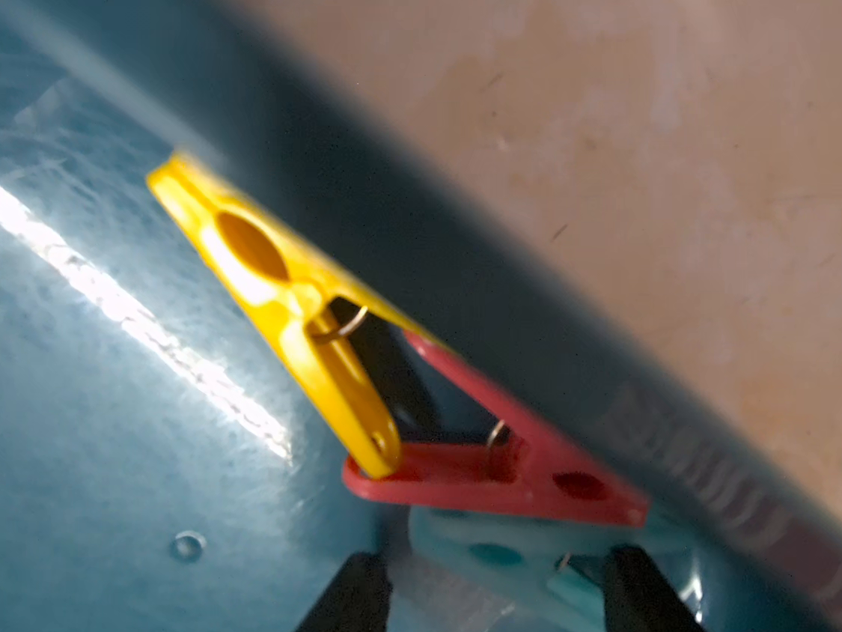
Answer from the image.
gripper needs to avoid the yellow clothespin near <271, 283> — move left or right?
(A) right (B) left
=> A
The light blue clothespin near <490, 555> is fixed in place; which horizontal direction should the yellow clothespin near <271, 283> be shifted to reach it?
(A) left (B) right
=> B
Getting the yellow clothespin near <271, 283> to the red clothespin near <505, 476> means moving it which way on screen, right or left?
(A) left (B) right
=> B
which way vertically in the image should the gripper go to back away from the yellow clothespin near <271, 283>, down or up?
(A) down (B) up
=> A
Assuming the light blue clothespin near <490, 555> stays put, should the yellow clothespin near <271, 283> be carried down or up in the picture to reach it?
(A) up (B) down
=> B
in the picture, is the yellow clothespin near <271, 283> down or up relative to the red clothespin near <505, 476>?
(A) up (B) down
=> A
